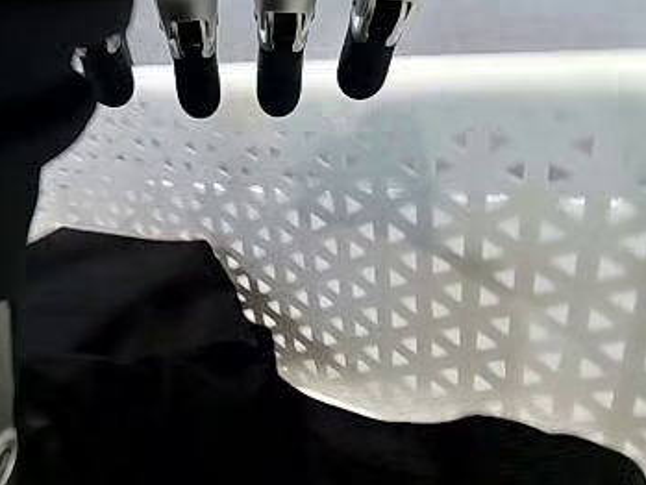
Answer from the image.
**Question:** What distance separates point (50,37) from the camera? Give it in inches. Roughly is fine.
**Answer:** Somewhere near 2 inches.

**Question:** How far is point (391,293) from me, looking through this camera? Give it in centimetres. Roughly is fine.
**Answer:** Close to 23 centimetres.

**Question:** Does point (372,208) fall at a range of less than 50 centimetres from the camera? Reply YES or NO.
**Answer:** YES.

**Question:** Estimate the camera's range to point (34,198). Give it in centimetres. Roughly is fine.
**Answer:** Looks like 7 centimetres.

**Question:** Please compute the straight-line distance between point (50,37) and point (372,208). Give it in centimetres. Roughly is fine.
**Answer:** It comes to 17 centimetres.

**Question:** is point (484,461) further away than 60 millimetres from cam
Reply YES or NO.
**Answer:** YES.

